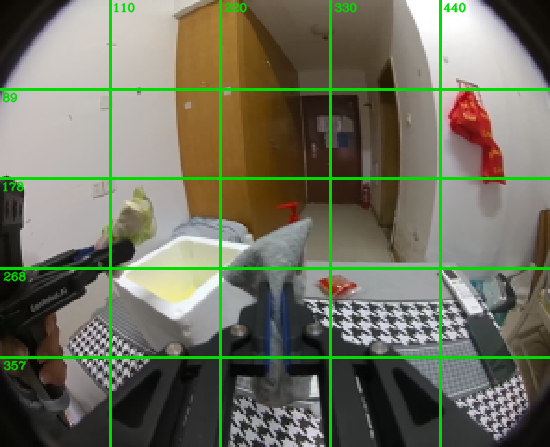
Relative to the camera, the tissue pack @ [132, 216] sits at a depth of 147 mm.
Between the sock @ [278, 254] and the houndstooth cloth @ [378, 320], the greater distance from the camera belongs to the houndstooth cloth.
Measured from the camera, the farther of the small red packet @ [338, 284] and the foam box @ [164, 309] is the small red packet.
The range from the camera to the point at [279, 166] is 2229 mm.
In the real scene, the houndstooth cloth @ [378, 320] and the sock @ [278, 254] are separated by 328 mm, point to point.
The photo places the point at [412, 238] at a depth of 1430 mm.
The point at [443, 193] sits 982 mm from the camera.
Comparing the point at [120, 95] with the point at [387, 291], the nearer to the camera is the point at [387, 291].
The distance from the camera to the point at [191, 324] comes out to 192 mm.
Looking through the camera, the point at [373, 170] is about 3034 mm away.
